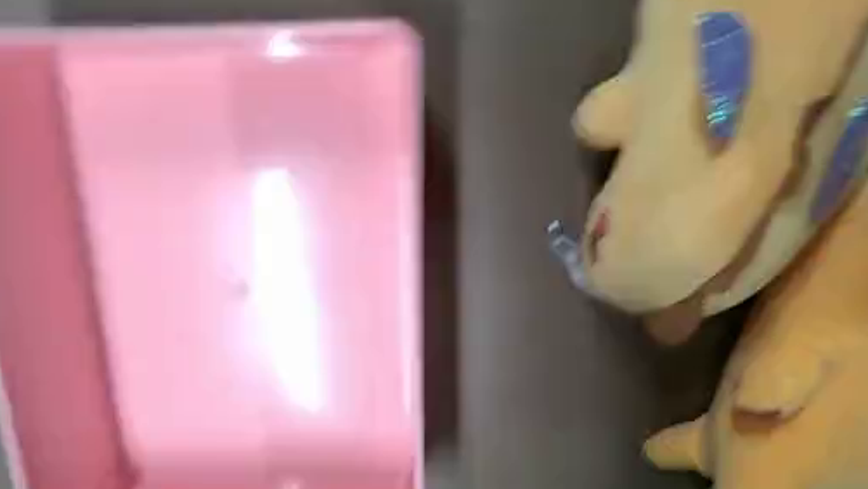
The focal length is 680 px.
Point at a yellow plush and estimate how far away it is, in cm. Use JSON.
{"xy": [700, 215], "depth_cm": 31.2}
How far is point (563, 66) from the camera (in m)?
0.412
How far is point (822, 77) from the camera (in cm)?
29.6
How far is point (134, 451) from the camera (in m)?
0.501
